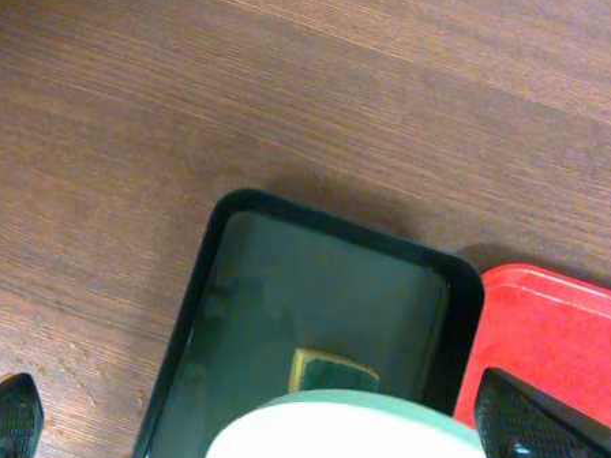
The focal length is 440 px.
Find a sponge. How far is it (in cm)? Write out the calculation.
Location: (322, 370)
Opposite edges: (292, 370), (371, 370)
Apparent span = 371 − 292 = 79 px
Actual span ≈ 5.6 cm
Distance from the camera = focal length × actual span / apparent span = 440 × 5.6 / 79 = 31.2 cm
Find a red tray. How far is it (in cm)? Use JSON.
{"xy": [602, 348], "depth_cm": 33.0}
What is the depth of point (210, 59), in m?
0.349
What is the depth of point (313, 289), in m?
0.325
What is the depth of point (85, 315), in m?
0.319
